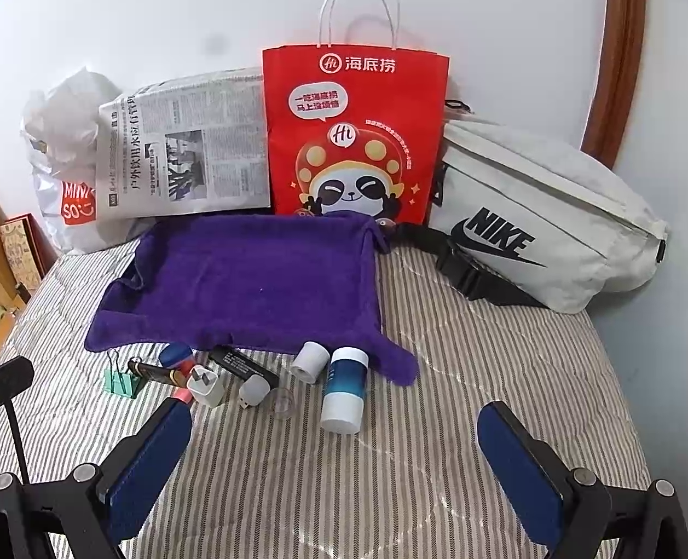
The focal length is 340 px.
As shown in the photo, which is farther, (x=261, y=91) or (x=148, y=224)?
(x=148, y=224)

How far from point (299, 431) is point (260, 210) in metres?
0.329

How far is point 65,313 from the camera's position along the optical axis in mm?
375

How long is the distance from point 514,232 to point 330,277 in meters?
0.242

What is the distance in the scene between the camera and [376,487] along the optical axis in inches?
9.56

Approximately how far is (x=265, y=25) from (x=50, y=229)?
0.509 m

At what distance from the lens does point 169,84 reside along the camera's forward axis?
0.390 m

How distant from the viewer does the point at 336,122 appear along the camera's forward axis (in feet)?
1.322

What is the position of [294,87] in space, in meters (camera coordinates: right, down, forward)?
(-0.060, -0.242, 0.370)

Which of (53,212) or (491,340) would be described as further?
(53,212)

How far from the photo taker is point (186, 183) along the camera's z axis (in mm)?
443

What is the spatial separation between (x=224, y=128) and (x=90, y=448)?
16.65 inches

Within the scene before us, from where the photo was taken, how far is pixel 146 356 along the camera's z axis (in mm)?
333

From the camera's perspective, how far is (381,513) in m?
0.225

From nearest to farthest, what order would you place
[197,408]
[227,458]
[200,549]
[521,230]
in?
1. [200,549]
2. [227,458]
3. [197,408]
4. [521,230]

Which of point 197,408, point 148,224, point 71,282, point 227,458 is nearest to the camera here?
point 227,458

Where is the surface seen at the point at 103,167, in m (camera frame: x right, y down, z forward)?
(-0.340, -0.169, 0.374)

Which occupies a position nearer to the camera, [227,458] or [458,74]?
[227,458]

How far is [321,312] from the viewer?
0.384 m

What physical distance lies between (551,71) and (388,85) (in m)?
0.311

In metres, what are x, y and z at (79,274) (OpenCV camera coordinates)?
(-0.443, -0.019, 0.439)

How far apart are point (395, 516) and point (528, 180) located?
0.386m

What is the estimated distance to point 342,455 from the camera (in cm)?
26.5
